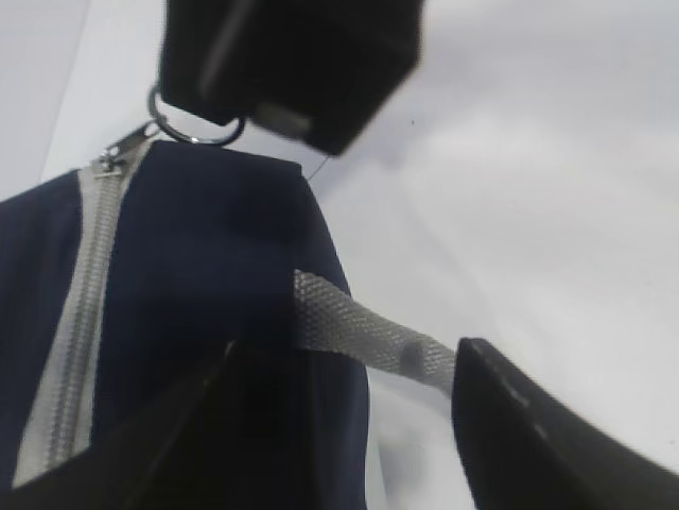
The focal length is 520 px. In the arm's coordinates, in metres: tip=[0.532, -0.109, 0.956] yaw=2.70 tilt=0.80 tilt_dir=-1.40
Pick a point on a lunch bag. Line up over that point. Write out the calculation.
Lunch bag: pixel (211, 244)
Where the gripper would land: (516, 387)
Gap right in the picture ≈ -0.035 m
Gap up in the picture ≈ 0.036 m
Picture right, in the arm's axes = (cos(yaw), sin(yaw)) = (cos(2.70), sin(2.70)) = (-0.904, 0.427)
Picture up, in the arm's axes = (-sin(yaw), cos(yaw)) = (-0.427, -0.904)
Move = gap right * picture right + gap up * picture up = -0.035 * (-0.904, 0.427) + 0.036 * (-0.427, -0.904) = (0.016, -0.047) m
Goal = tip + move = (0.532, -0.109) + (0.016, -0.047) = (0.548, -0.156) m
Length of the move = sqrt(0.016^2 + (-0.047)^2) = 0.050 m
Lined up before moving (within 0.02 m)? 0.050 >= 0.02, so no
